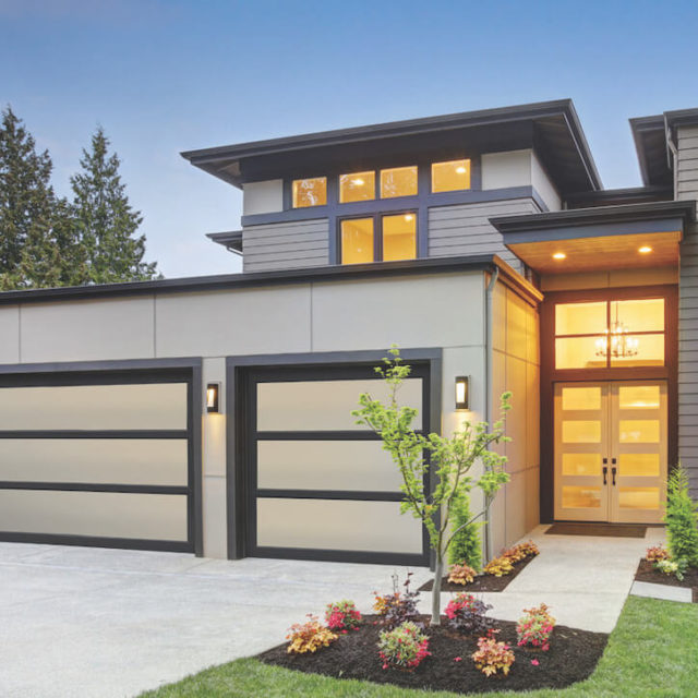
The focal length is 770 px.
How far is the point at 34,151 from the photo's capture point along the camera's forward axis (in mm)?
32125

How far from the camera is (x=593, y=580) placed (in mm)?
7852

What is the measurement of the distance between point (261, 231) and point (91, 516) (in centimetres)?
599

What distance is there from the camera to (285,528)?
31.1 feet

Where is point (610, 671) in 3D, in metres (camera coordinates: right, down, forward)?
(1.72, 2.12, 5.04)

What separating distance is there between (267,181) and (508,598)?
9209 mm

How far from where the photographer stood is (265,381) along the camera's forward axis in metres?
9.68

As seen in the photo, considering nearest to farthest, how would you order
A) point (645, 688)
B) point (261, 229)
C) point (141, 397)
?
point (645, 688)
point (141, 397)
point (261, 229)

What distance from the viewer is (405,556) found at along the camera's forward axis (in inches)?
349

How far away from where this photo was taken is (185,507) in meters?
9.88

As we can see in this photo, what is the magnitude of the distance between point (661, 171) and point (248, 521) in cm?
938

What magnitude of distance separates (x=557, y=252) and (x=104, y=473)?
6.98m

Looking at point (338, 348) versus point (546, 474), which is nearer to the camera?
point (338, 348)

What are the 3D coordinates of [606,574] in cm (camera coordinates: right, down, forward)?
(274, 240, 816)

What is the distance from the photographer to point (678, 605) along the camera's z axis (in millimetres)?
6703

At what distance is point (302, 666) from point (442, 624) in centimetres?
121

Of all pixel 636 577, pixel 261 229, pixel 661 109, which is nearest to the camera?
pixel 636 577

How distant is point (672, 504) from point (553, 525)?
11.3 ft

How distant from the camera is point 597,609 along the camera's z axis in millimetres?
6660

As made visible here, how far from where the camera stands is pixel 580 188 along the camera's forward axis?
48.2ft

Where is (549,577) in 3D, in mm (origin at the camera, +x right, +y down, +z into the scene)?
(2099, 2397, 8039)

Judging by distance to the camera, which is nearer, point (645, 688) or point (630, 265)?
point (645, 688)

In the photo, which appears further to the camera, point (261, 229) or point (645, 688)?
point (261, 229)
